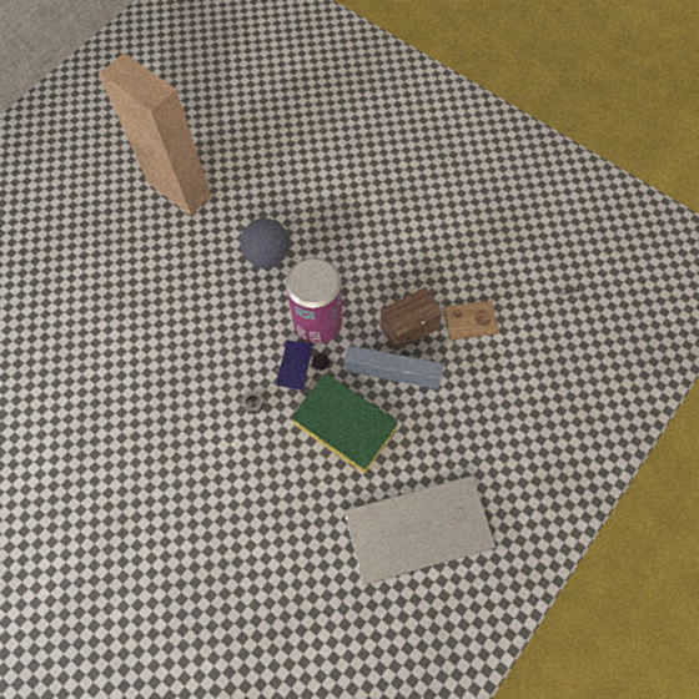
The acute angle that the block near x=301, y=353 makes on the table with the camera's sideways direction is 79 degrees.
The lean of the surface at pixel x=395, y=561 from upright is 90 degrees.
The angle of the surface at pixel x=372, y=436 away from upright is 90 degrees.
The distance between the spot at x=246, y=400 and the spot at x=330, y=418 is 11.2 cm.
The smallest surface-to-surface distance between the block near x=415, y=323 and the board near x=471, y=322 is 1.2 cm.
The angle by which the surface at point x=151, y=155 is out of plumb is 0 degrees.
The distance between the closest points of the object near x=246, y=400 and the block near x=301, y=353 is 2.6 cm.
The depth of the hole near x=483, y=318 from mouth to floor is 0.9 cm.
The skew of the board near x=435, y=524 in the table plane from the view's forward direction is 76 degrees.
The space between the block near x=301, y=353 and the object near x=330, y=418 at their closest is 1.5 cm.
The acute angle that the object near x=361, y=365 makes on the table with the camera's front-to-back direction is 77 degrees.
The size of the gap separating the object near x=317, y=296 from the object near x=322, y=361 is 1.3 cm.
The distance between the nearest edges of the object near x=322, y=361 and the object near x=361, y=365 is 2.2 cm.
